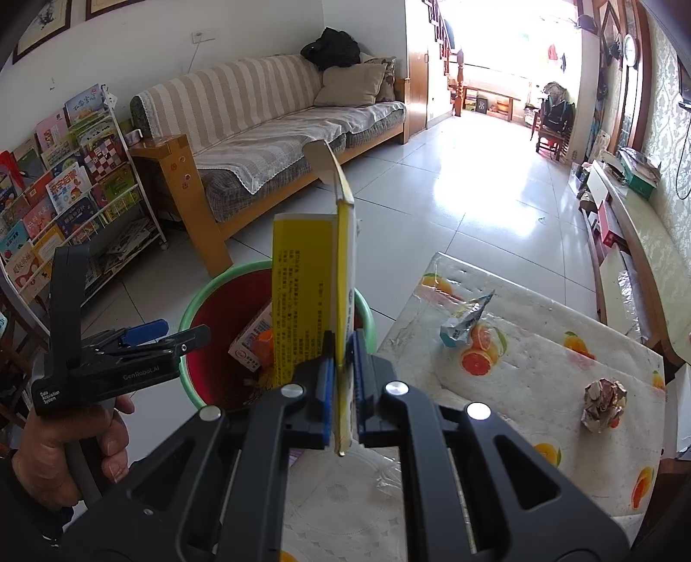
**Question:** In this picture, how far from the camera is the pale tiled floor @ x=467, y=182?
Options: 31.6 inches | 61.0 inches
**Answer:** 61.0 inches

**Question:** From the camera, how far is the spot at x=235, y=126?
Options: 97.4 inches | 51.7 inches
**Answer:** 51.7 inches

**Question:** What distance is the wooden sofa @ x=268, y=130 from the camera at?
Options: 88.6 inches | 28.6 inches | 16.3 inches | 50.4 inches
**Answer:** 50.4 inches

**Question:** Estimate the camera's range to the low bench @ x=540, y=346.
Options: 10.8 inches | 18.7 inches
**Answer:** 10.8 inches

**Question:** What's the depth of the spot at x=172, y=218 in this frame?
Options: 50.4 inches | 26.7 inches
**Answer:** 50.4 inches

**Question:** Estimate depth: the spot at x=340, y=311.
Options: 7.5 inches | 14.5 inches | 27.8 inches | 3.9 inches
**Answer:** 3.9 inches

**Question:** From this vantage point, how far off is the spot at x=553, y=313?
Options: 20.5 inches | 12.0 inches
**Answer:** 12.0 inches

